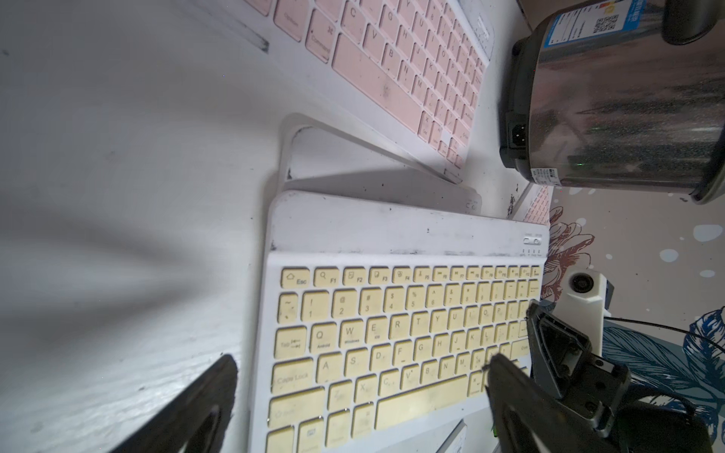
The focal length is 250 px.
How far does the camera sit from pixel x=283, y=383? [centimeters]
Roughly 12.6 centimeters.
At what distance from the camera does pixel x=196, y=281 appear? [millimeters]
105 millimeters or so.
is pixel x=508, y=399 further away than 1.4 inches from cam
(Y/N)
Y.
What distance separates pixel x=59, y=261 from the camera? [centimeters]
Maybe 7.8 centimeters.
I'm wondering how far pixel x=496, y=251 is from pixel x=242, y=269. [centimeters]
That's roughly 18.3 centimeters.
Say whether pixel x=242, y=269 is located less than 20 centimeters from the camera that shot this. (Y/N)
Y.
